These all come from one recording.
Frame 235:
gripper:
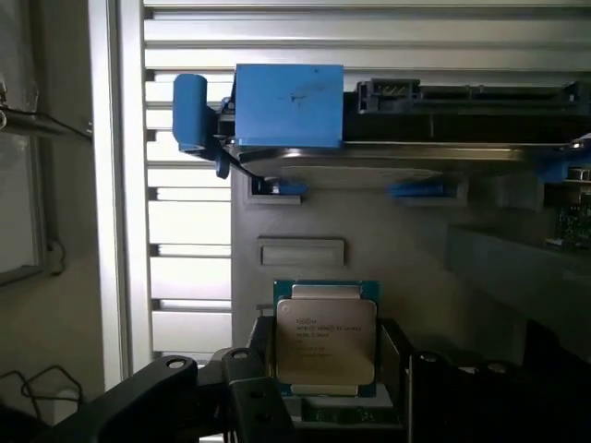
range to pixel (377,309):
15 centimetres.
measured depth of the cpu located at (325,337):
15 centimetres.
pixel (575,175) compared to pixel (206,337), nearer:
Pixel (575,175).
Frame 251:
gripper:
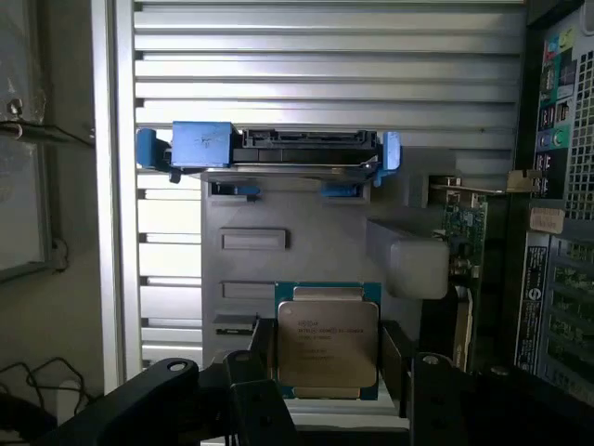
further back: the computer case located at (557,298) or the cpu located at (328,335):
The computer case.
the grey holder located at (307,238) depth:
32 centimetres.
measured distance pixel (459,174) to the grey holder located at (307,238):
14 centimetres.
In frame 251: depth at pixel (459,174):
32 centimetres.
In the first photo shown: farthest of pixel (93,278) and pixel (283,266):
Pixel (93,278).
